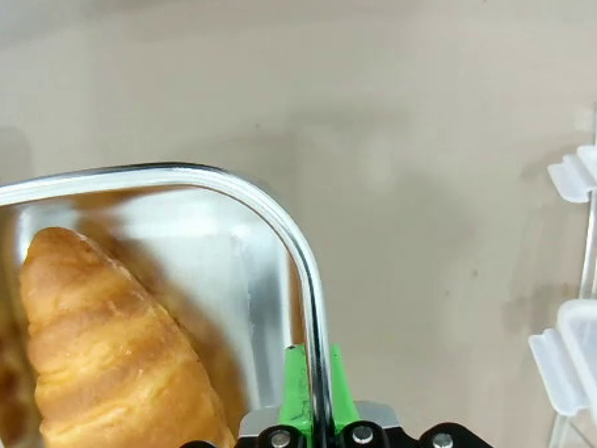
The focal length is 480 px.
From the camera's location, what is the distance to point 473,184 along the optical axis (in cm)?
33.5

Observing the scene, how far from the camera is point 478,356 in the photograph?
1.145ft

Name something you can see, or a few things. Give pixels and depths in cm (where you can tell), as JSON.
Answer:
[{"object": "flat table", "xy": [416, 116], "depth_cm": 33.3}, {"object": "ridged crescent croissant", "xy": [116, 364]}, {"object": "small rectangular steel tub", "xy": [301, 273]}]

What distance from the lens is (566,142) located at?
0.32 metres

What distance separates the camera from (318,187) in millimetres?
346

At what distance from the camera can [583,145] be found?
323 millimetres

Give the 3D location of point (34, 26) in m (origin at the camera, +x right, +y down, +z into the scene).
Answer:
(-0.230, -0.177, 0.350)

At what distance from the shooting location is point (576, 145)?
0.32 meters

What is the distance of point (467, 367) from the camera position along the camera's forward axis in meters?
0.35

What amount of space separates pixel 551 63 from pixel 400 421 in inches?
12.21

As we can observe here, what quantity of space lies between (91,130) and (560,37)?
377 mm

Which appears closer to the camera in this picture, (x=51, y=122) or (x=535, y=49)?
(x=535, y=49)

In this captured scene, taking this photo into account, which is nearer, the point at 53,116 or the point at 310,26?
the point at 310,26

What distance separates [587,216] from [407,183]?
0.15 metres

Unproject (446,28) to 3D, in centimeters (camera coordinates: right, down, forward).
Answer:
(10.8, -14.7, 32.3)

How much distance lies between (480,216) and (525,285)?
6.7cm

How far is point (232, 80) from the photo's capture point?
1.122 feet

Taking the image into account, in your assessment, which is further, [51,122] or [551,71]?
[51,122]
